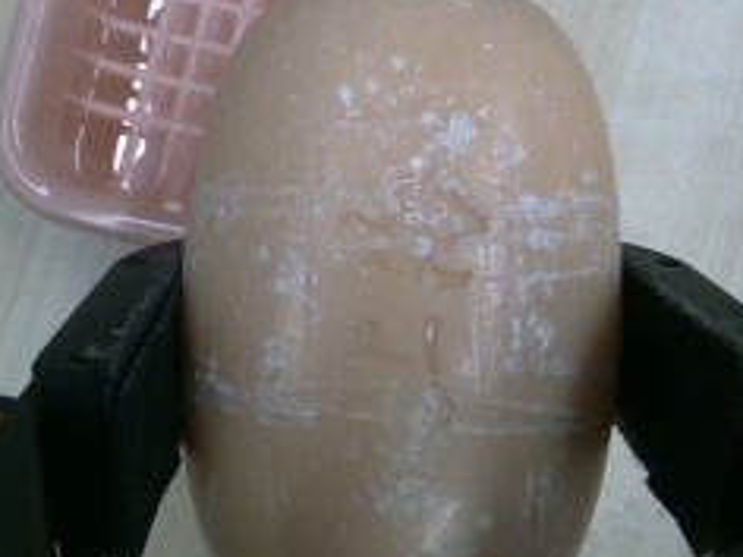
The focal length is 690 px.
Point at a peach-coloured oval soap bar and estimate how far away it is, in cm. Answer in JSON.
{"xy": [404, 240], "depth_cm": 7.3}
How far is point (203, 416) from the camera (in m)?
0.080
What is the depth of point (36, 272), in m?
0.172
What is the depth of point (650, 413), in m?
0.083
